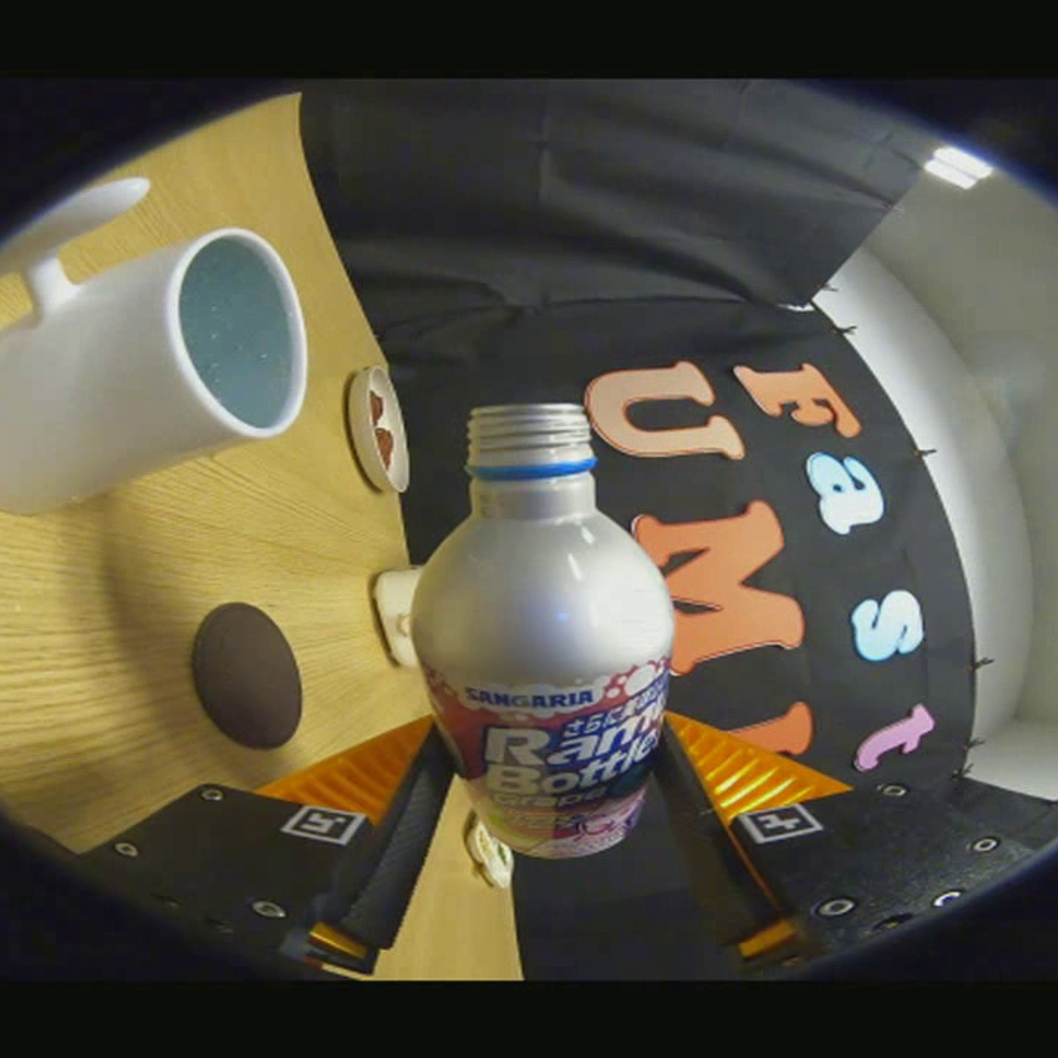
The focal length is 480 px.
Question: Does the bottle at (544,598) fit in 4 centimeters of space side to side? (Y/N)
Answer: N.

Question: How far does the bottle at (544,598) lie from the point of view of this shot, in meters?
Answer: 0.095 meters.

